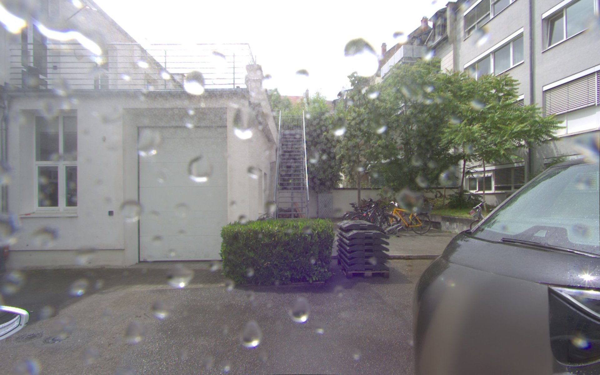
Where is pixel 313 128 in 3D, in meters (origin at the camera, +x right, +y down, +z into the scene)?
(0.82, -3.74, 18.57)

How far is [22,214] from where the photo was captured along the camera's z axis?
726 cm

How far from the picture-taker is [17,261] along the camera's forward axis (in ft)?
23.7

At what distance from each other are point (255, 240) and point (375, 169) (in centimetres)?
1259

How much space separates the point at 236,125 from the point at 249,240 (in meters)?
3.10

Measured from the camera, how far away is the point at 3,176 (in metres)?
7.18

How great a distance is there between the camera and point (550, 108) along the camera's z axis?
13276mm

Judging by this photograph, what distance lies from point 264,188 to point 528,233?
350 inches

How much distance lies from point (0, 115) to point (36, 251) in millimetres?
3147

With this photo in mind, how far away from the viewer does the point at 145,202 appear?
794 cm

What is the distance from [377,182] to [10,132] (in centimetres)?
1417

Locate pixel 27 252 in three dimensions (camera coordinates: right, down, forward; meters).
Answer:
(-6.43, 1.34, 7.22)

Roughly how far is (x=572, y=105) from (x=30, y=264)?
1866 cm

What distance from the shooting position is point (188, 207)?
26.1 feet

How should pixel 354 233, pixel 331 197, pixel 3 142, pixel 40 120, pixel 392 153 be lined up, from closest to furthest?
pixel 354 233 → pixel 3 142 → pixel 40 120 → pixel 392 153 → pixel 331 197

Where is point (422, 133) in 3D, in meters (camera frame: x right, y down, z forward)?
(5.29, -2.48, 13.34)

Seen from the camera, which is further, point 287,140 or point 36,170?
point 287,140

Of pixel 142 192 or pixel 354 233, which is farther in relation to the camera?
pixel 142 192

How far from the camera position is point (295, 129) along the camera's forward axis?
1884cm

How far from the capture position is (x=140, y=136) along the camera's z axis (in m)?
7.88

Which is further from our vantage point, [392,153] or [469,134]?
[392,153]

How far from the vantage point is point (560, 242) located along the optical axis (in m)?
1.97

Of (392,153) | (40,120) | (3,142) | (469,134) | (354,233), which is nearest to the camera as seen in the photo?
(354,233)
